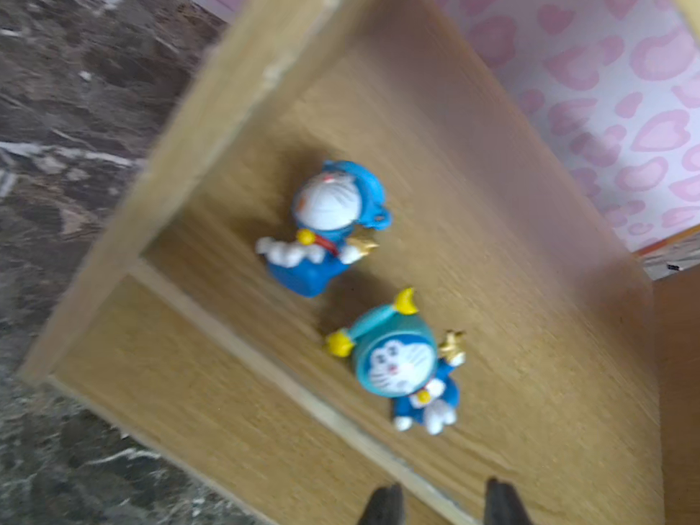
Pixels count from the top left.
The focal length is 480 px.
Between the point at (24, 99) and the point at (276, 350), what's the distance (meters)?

0.262 meters

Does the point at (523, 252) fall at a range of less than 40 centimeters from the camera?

yes

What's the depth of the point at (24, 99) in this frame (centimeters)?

33.1 centimeters

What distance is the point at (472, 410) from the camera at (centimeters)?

20.8 centimeters

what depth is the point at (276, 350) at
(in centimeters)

17.0 centimeters

